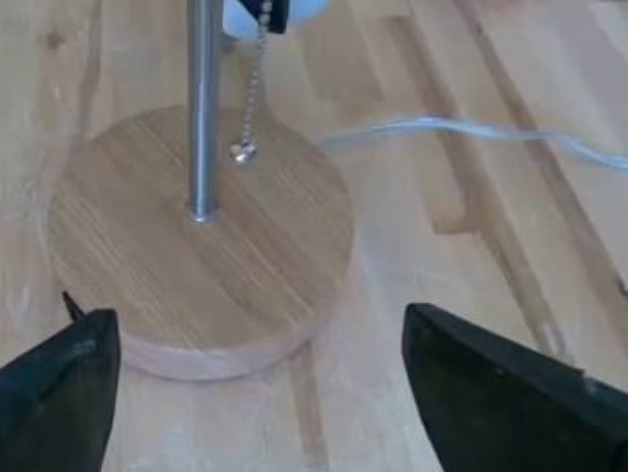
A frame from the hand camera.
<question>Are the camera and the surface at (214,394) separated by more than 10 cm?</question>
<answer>yes</answer>
